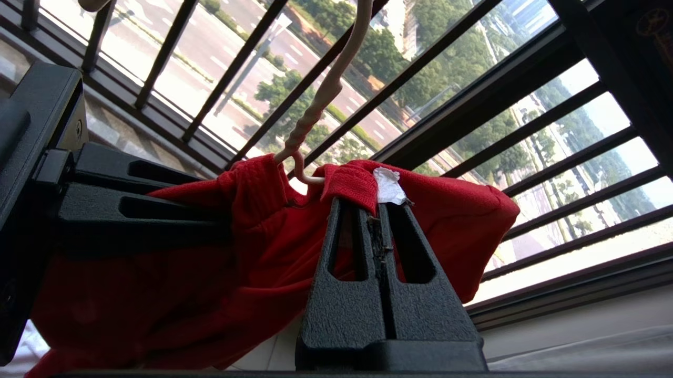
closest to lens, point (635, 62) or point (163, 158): point (635, 62)
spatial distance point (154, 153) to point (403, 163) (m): 0.678
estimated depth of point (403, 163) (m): 0.820
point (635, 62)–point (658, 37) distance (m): 0.049
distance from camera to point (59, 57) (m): 0.793
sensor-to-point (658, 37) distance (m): 0.643
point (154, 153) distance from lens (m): 0.932
